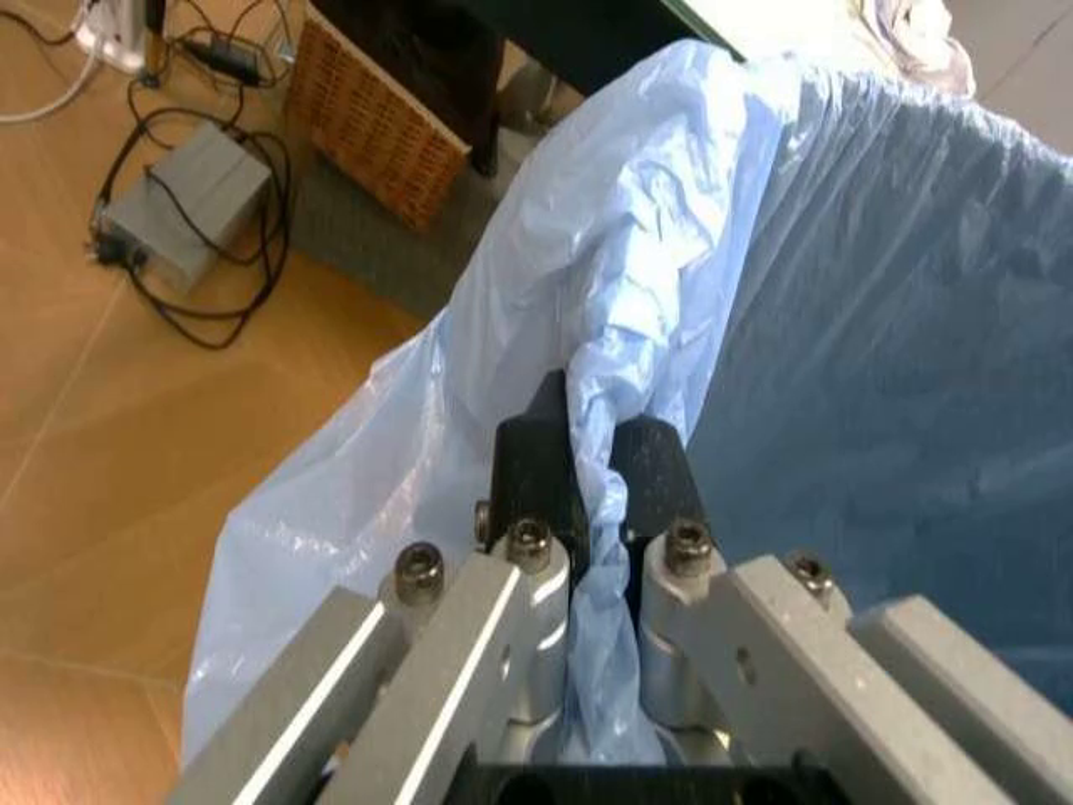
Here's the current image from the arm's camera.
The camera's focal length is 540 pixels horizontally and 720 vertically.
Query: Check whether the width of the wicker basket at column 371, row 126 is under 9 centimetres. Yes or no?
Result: no
